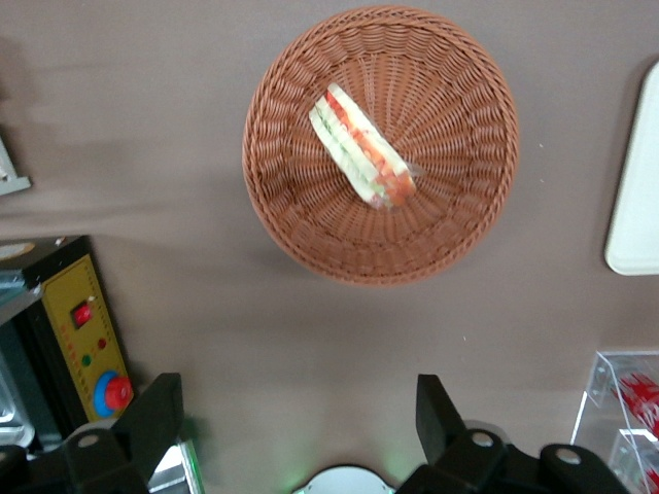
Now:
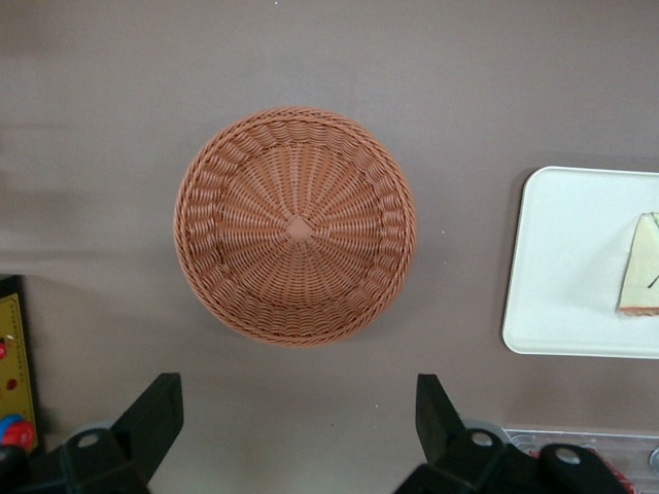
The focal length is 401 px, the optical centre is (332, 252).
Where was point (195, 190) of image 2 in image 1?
[262, 123]
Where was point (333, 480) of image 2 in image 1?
hidden
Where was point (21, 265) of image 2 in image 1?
[86, 224]
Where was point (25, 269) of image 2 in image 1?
[90, 228]
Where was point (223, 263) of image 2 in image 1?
[297, 203]
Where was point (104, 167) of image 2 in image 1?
[154, 107]
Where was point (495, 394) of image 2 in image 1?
[593, 318]
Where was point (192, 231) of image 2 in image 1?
[262, 170]
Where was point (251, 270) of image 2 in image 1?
[328, 208]
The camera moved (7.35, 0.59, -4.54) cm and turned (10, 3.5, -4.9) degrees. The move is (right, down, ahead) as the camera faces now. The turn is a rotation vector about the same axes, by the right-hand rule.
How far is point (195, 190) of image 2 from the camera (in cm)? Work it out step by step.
Same point in image 1: (262, 123)
Lens distortion: small
Corrected for the turn = (262, 123) rotated by (-10, -3.5, 4.9) degrees = (248, 189)
Shift in x = 248 - 195 = 53 px
Pixels from centre = 248 - 332 = -84 px
Depth = (focal length * move right - pixels from centre * move ahead) / shift = (401 * 7.35 - (-84) * (-4.54)) / 53 = (2947.35 - 381.36) / 53 = 2565.99 / 53 = 48.4 cm
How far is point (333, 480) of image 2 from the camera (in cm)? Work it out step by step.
Same point in image 1: hidden, so can't triangulate
Estimated depth ≈ 61.4 cm
